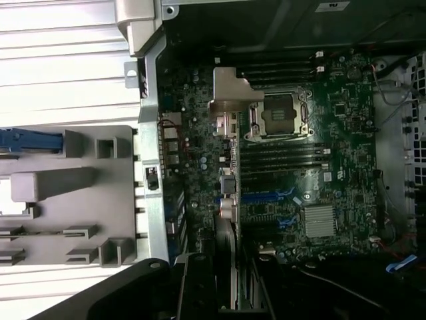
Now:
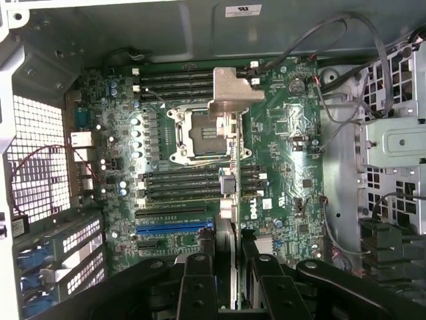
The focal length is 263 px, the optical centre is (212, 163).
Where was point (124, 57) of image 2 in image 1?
[205, 48]
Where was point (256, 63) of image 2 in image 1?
[321, 53]
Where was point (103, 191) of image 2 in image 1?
[187, 165]
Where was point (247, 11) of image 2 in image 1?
[334, 7]
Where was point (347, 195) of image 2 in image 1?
[396, 169]
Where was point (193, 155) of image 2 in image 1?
[265, 134]
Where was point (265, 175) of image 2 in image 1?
[329, 150]
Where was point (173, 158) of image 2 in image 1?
[247, 136]
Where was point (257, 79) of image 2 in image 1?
[322, 67]
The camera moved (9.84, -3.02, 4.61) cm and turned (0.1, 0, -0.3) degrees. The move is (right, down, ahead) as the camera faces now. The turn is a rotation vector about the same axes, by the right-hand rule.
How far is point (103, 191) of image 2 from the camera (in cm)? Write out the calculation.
In image 1: (187, 165)
Lens distortion: small
Corrected for the turn = (187, 165) rotated by (-0.1, 0, 0.3) degrees = (187, 165)
Shift in x = 187 - 103 = 84 px
Pixels from centre = 187 - 212 = -25 px
Depth = (focal length * move right - pixels from centre * move ahead) / shift = (263 * 9.84 - (-25) * 4.61) / 84 = (2587.92 - (-115.25)) / 84 = 2703.17 / 84 = 32.2 cm
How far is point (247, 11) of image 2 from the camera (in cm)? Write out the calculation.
In image 1: (334, 7)
Lens distortion: small
Corrected for the turn = (334, 7) rotated by (-0.1, 0, 0.3) degrees = (335, 8)
Shift in x = 335 - 247 = 88 px
Pixels from centre = 335 - 212 = 123 px
Depth = (focal length * move right - pixels from centre * move ahead) / shift = (263 * 9.84 - 123 * 4.61) / 88 = (2587.92 - 567.03) / 88 = 2020.89 / 88 = 23.0 cm
